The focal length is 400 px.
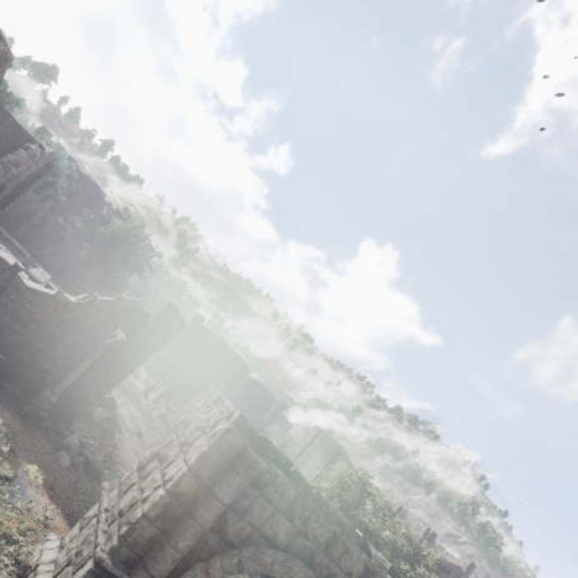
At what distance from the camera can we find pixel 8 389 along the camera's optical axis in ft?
47.4

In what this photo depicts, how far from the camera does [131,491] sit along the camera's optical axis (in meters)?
8.69

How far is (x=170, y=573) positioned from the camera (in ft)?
25.5

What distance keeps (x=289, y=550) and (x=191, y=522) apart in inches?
105

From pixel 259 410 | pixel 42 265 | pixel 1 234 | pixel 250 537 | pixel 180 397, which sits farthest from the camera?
pixel 259 410

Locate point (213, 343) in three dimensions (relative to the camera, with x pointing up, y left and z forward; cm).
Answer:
(-873, 1196, 6062)

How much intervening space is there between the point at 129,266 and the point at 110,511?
132 ft

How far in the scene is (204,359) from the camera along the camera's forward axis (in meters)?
59.8

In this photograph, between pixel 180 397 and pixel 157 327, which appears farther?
pixel 180 397

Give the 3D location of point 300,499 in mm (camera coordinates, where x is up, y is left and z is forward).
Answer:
(-4968, -235, 8932)

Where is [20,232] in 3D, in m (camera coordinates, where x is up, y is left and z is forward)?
(5.29, 25.81, 37.23)

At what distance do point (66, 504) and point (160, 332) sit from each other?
7.77 meters

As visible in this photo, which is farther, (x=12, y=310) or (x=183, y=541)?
(x=12, y=310)

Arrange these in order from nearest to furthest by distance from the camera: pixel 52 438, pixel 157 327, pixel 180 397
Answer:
pixel 52 438, pixel 157 327, pixel 180 397

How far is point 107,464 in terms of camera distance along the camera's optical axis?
54.0 ft

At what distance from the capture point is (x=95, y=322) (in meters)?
16.7

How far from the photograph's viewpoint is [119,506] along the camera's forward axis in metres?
8.48

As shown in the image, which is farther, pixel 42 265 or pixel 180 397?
pixel 180 397

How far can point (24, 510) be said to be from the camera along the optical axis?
32.1 feet

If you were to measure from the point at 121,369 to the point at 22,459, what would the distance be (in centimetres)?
583

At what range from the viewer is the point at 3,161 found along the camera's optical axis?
61.6 feet

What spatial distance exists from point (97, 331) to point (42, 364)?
8.28ft

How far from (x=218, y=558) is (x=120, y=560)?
201 cm
